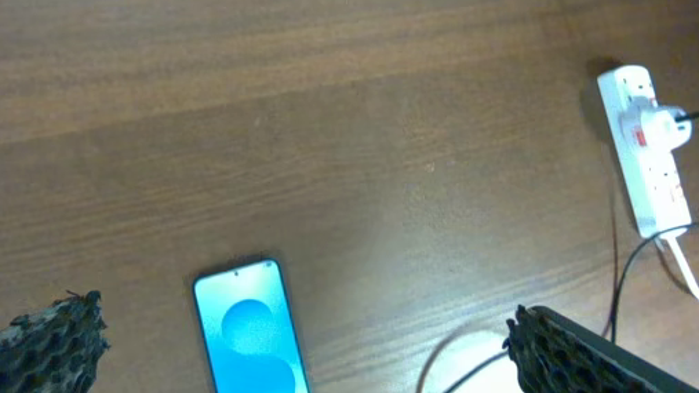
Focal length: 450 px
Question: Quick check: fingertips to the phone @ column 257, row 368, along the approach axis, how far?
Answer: 0.189 meters

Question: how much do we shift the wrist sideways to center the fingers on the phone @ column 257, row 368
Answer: left: 0.048 meters

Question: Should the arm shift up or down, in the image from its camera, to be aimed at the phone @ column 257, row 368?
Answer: down

